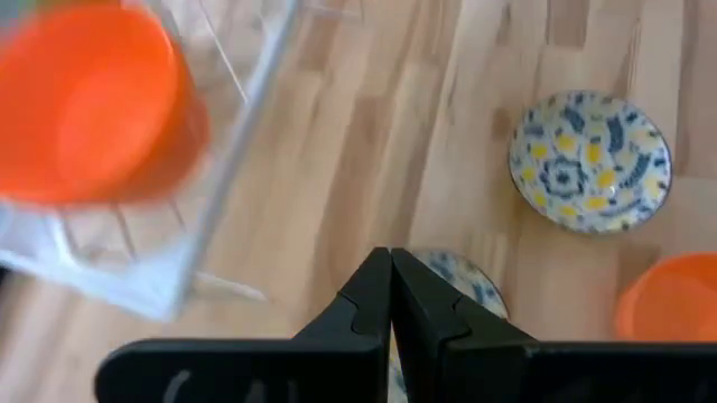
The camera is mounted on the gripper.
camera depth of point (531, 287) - 32.0 centimetres.
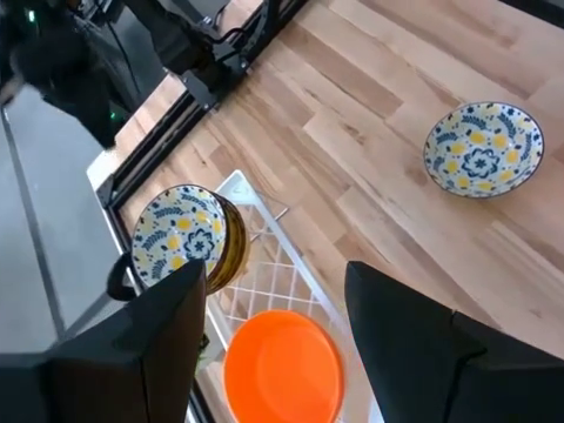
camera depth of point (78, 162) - 219.5 centimetres.
